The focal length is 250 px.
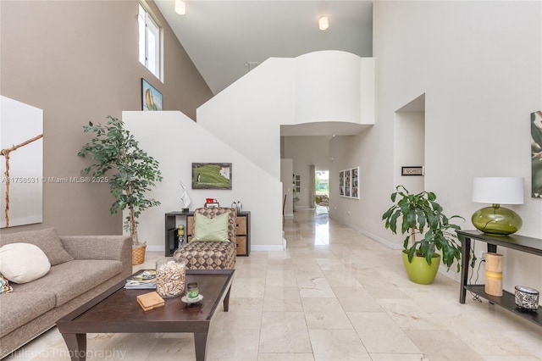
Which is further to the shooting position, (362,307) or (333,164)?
(333,164)

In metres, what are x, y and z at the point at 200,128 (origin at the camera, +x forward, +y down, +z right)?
(5.20, -1.08, -1.46)

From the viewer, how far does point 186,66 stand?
8.67 meters

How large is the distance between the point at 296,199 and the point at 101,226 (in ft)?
35.9

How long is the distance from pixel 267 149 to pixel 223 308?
4136mm

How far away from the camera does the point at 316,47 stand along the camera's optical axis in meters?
8.48

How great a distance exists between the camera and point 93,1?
4223 millimetres

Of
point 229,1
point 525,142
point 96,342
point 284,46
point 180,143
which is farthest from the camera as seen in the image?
point 284,46

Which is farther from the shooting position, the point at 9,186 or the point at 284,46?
the point at 284,46

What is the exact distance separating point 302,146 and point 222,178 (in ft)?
35.9

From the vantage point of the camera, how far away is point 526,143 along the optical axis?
2.52 meters

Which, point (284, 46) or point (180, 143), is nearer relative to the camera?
point (180, 143)

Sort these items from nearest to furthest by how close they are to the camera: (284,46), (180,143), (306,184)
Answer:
(180,143)
(284,46)
(306,184)

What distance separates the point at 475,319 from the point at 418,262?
904 mm

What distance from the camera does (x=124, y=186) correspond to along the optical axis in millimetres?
4234

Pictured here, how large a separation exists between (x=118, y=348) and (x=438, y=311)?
10.1 feet

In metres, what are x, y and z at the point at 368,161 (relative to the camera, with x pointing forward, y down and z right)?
(6.52, -0.49, 2.54)

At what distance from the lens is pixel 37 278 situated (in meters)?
2.38

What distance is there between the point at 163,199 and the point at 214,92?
28.1 ft

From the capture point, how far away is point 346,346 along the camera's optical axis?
2084mm

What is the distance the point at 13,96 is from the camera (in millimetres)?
2932

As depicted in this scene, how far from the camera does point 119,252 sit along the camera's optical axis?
10.1ft

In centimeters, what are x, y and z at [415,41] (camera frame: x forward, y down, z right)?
(450, -249, 258)
